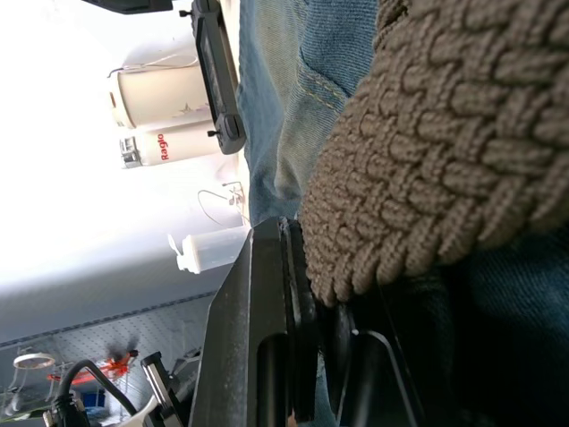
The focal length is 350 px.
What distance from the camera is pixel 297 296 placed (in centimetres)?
6.2

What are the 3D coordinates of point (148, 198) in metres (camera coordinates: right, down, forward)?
(-0.322, -0.036, 0.826)

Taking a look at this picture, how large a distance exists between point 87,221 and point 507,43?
0.93m

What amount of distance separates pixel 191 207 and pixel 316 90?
800mm

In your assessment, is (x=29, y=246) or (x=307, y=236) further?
(x=29, y=246)

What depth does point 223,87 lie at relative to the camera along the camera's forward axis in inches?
18.76

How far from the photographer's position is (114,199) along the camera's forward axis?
802mm

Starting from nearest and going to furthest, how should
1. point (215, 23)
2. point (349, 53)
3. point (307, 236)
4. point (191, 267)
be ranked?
point (307, 236), point (349, 53), point (215, 23), point (191, 267)

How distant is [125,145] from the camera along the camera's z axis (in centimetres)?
62.2

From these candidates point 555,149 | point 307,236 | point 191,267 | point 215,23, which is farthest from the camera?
point 191,267

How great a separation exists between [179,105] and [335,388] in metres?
0.59

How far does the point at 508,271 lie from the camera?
67 mm

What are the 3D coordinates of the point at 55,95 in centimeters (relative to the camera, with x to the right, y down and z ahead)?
(-40.1, -20.7, 60.4)

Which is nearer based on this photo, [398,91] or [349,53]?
[398,91]

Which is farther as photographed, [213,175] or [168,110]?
[213,175]

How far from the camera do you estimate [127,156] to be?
622mm

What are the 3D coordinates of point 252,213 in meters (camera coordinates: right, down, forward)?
(-0.026, 0.000, 0.291)

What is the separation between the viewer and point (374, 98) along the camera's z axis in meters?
0.06

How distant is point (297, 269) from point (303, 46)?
0.08 m

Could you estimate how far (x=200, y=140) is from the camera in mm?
639

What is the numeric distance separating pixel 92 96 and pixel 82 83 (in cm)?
2.6

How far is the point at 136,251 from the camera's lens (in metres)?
0.94
